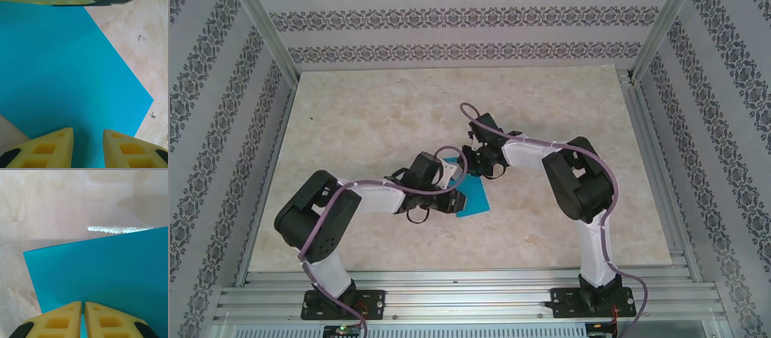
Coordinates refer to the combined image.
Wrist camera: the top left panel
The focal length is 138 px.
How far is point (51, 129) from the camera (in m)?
0.090
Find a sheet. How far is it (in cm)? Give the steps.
Location: (54, 70)
Endpoints: (10, 121), (94, 22)
Span in pixels = √((94 - 10)² + (121 - 22)²) = 130 px
True span ≈ 9.5 cm
Depth = focal length × true span / span in pixels = 138 × 9.5 / 130 = 10.1 cm
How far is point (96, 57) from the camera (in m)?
0.112
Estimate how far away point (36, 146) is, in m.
0.069
